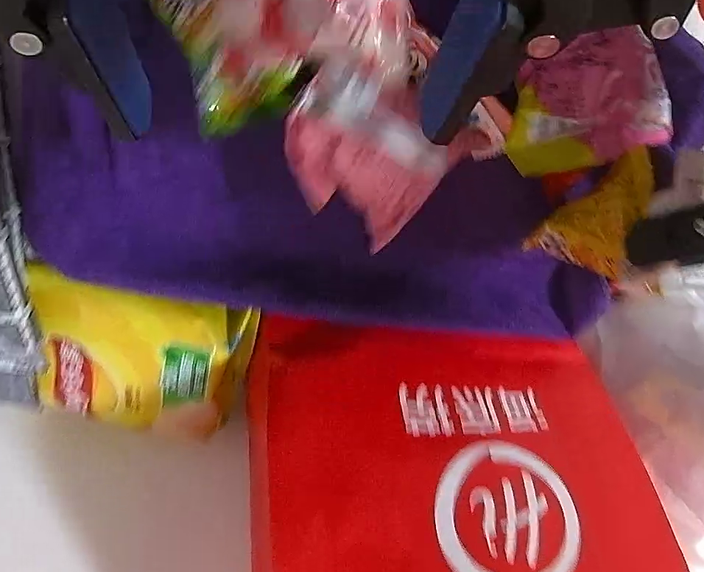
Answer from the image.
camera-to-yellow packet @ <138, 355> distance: 23.0 cm.
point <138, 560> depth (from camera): 22.6 cm.
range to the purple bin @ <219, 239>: 23.0 cm.
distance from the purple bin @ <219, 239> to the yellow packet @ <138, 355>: 8.0 cm.
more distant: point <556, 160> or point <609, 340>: Point <609, 340>.
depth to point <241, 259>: 23.4 cm.
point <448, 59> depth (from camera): 9.1 cm.
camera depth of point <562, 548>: 17.3 cm.
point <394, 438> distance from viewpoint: 20.2 cm.
